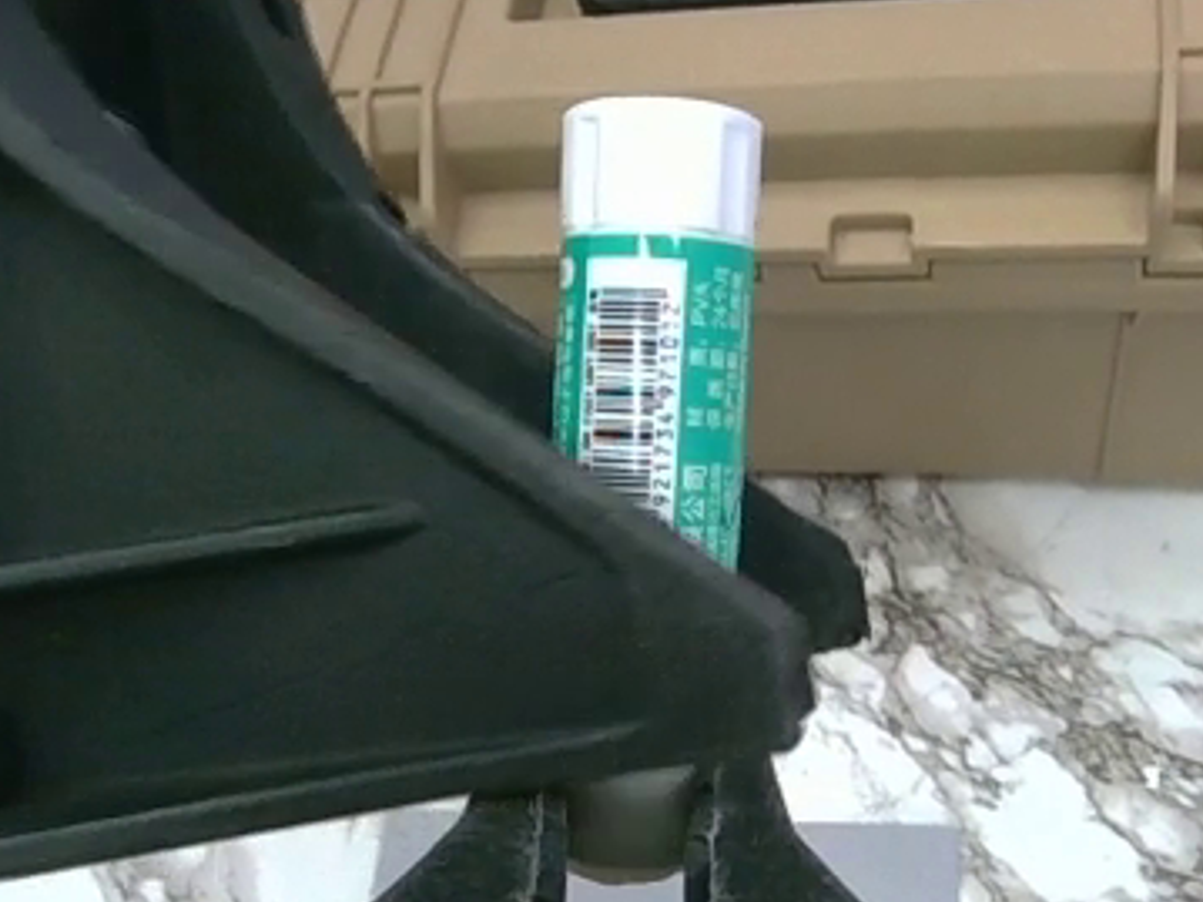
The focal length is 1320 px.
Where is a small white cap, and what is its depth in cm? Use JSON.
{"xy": [645, 162], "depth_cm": 12.0}
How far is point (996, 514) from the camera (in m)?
0.53
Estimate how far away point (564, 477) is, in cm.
10.7
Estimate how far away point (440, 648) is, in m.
0.11
